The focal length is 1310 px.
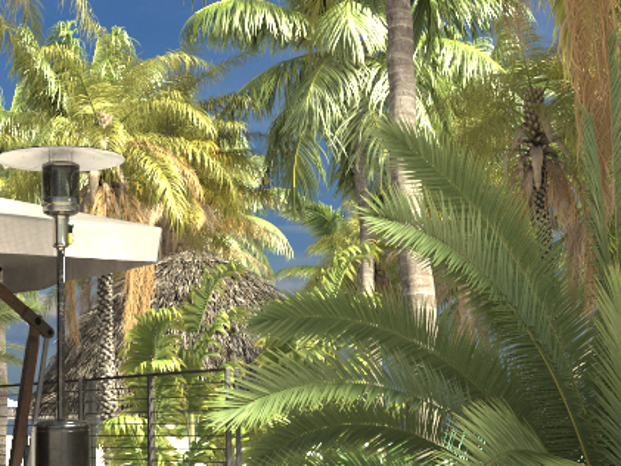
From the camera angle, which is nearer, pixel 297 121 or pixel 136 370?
pixel 136 370

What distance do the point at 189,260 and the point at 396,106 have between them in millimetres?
12948

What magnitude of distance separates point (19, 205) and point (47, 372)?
64.0ft

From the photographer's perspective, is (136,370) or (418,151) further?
(136,370)

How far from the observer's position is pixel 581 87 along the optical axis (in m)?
9.80

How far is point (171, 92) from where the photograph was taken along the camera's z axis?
31559mm

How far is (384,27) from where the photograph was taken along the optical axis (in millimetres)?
30241

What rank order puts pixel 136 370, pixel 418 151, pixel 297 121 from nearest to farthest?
pixel 418 151, pixel 136 370, pixel 297 121

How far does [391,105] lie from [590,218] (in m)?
6.98

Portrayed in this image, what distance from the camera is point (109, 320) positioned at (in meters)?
24.5

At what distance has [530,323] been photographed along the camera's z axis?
24.7 ft

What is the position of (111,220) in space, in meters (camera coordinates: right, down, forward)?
(-1.21, -0.08, 7.88)

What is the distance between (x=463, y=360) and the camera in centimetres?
826

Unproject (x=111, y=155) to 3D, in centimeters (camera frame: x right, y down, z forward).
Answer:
(-108, -42, 706)

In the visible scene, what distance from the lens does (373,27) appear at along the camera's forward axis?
1194 inches

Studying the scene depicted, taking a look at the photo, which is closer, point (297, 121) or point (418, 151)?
point (418, 151)

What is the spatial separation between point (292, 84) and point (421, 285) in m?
20.6

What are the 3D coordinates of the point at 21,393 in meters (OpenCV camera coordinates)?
(-1.90, 1.05, 8.49)

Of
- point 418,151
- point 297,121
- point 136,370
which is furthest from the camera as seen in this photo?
point 297,121

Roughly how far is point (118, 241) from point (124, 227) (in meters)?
0.09

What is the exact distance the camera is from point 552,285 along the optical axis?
806 cm

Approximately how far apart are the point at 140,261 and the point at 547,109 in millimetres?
16775

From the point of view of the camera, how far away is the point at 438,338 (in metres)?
8.32
